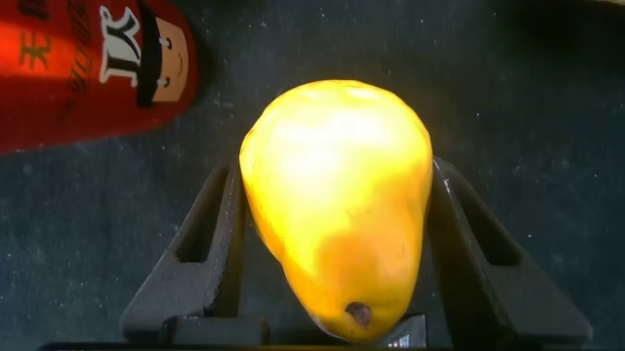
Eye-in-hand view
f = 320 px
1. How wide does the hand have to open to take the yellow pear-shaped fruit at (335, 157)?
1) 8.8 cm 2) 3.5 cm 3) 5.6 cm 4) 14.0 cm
3)
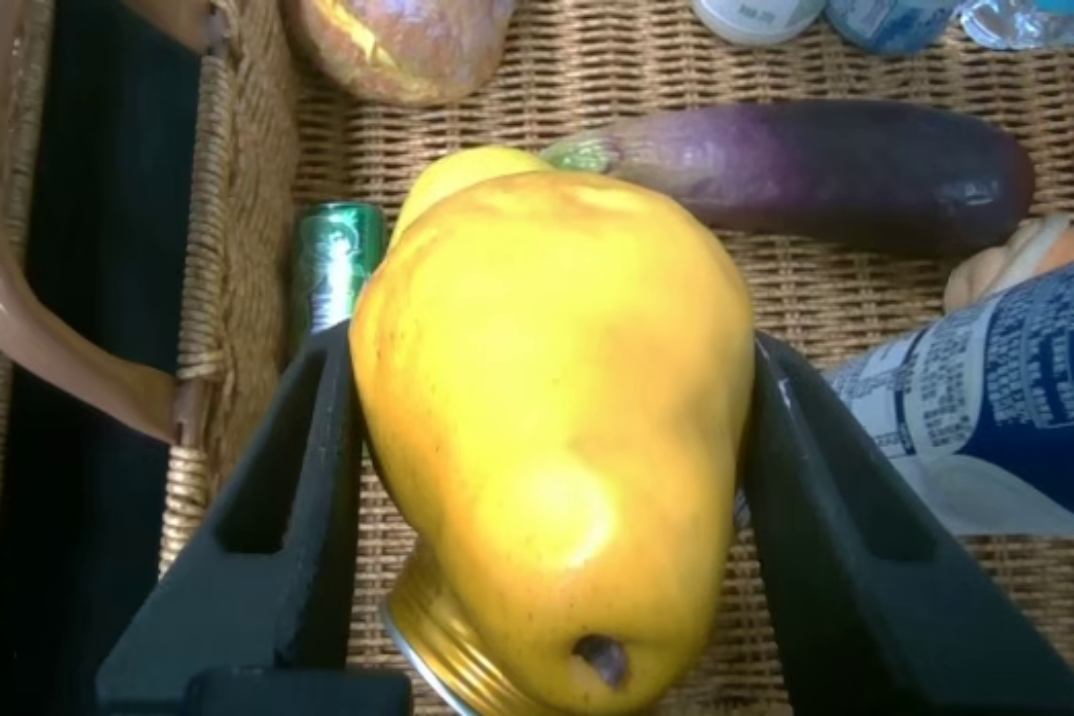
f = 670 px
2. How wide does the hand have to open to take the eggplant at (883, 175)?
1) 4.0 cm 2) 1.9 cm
1)
